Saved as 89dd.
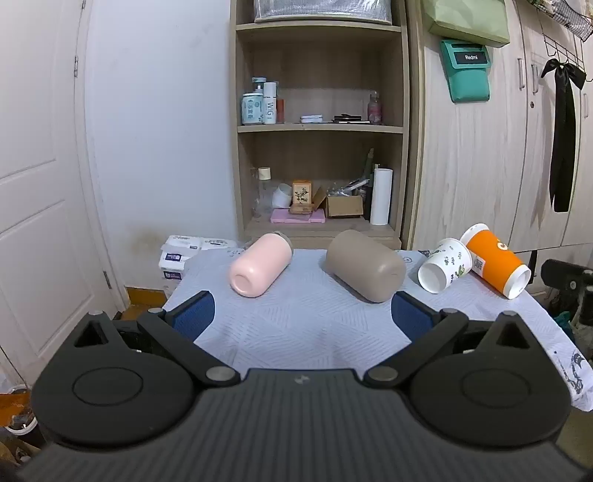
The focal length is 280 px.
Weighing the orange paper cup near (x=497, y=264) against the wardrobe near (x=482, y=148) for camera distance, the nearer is the orange paper cup.
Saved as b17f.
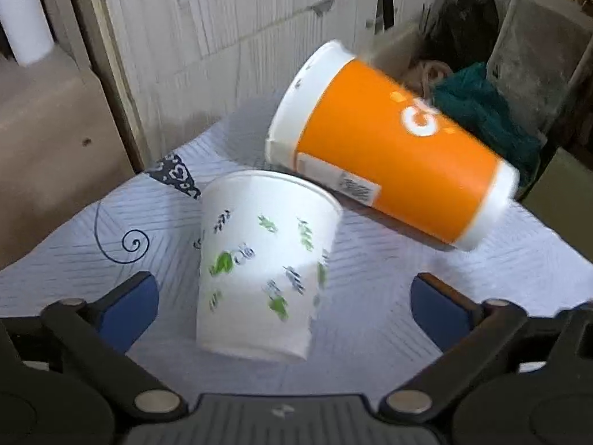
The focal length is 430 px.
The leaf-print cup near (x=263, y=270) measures 6 cm across.
